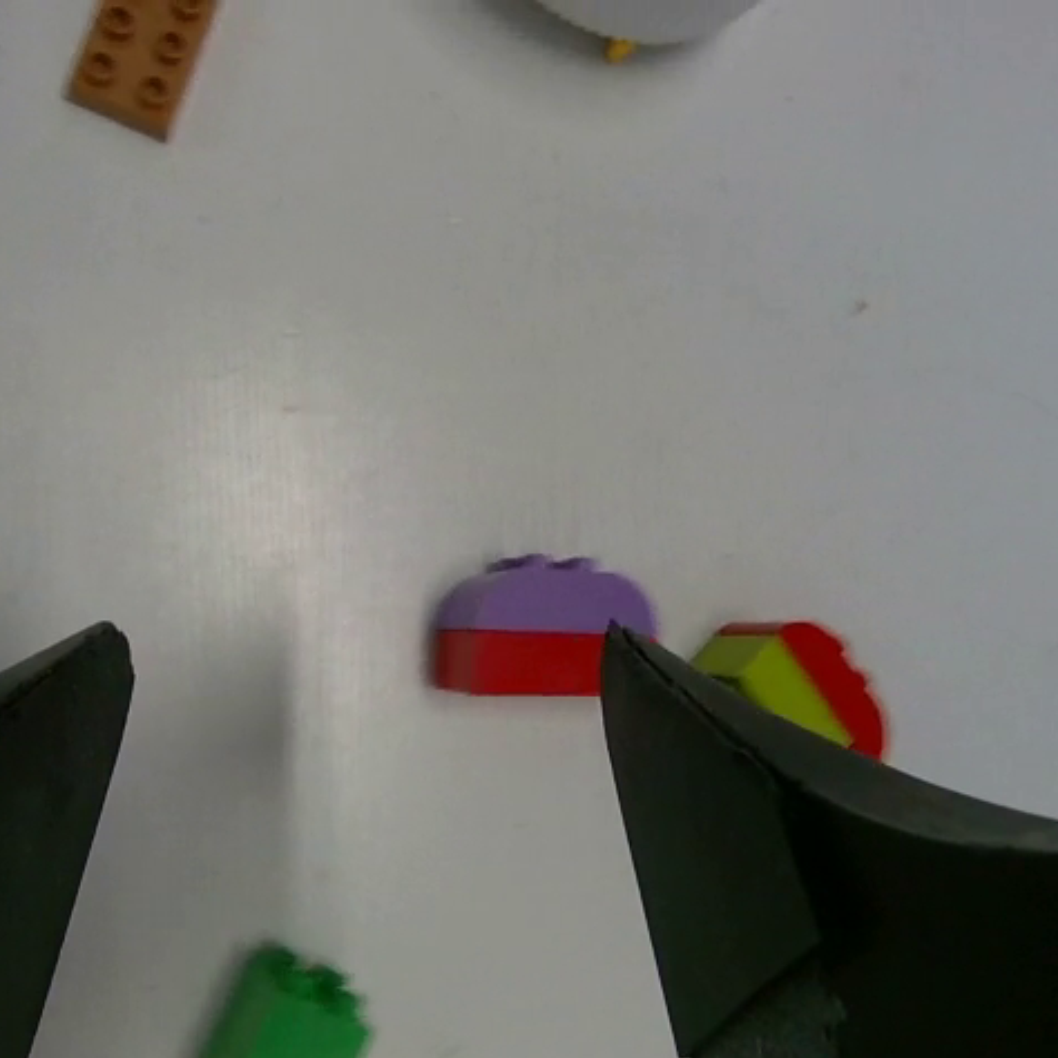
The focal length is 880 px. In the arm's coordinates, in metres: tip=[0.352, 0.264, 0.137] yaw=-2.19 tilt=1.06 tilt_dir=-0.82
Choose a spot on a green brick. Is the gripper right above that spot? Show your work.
Green brick: at (293, 1016)
Going straight down, the gripper lands at: (240, 654)
Gap right in the picture ≈ 0.012 m
Gap up in the picture ≈ -0.097 m
Picture right, in the arm's axes = (cos(yaw), sin(yaw)) = (cos(-2.19), sin(-2.19)) = (-0.580, -0.814)
Picture up, in the arm's axes = (-sin(yaw), cos(yaw)) = (0.814, -0.580)
Move = gap right × picture right + gap up × picture up = 0.012 × (-0.580, -0.814) + (-0.097) × (0.814, -0.580) = (-0.086, 0.046) m
New position = tip + move = (0.352, 0.264) + (-0.086, 0.046) = (0.266, 0.310) m
Length of the move = √((-0.086)² + 0.046²) = 0.098 m
Lined up (within 0.02 m)? 0.098 ≥ 0.02, so no
